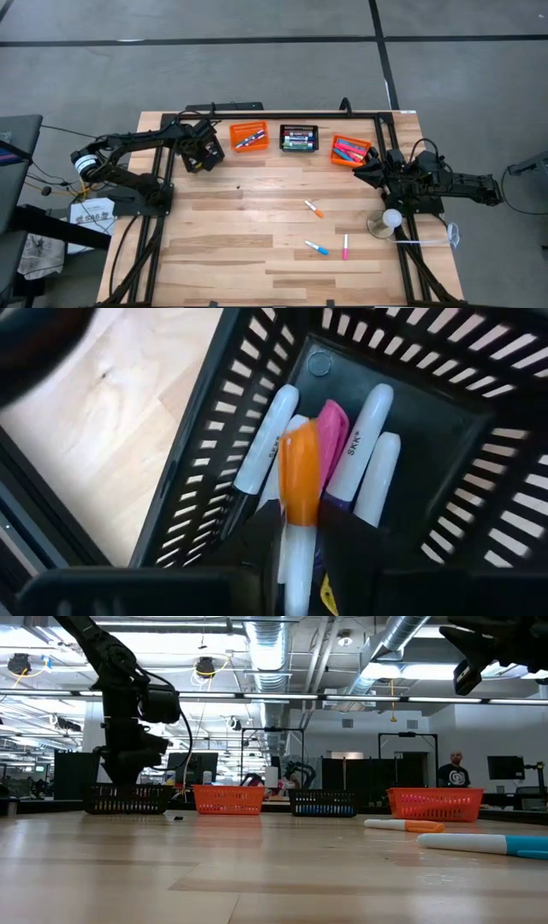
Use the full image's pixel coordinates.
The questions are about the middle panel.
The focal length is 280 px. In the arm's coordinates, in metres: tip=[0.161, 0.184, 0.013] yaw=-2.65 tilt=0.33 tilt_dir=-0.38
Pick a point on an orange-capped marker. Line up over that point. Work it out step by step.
Orange-capped marker: at (299, 500)
Spot straight below the gripper: (301, 512)
Error right in the picture: about 0.001 m
Error up in the picture: about 0.008 m
Picture right, in the arm's axes = (cos(yaw), sin(yaw)) = (cos(-2.65), sin(-2.65)) = (-0.882, -0.472)
Picture up, in the arm's axes = (-sin(yaw), cos(yaw)) = (0.472, -0.882)
Move = error right * picture right + error up * picture up = 0.001 * (-0.882, -0.472) + 0.008 * (0.472, -0.882) = (0.003, -0.008) m
Target = tip + move = (0.161, 0.184) + (0.003, -0.008) = (0.164, 0.176) m
Length of the move = sqrt(0.003^2 + (-0.008)^2) = 0.009 m
Lined up already (within 0.02 m)? 0.009 < 0.02, so yes
